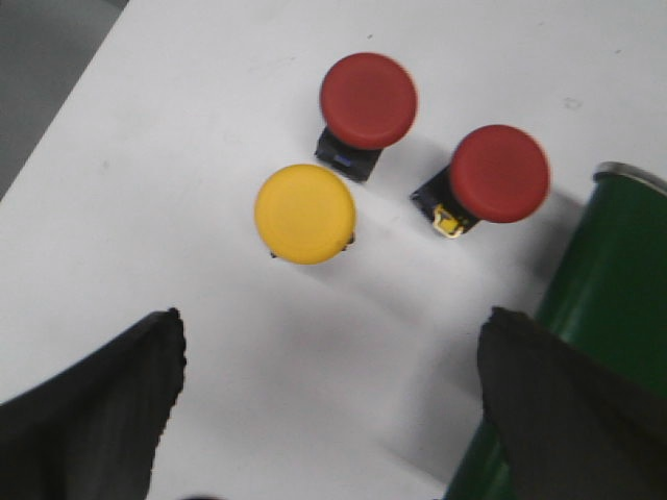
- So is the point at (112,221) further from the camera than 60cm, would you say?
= Nope
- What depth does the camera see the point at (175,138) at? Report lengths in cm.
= 26.7
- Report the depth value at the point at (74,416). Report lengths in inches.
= 2.9
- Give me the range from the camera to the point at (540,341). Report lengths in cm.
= 9.7
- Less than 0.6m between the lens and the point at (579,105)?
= Yep
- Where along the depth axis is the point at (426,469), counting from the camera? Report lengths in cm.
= 25.6
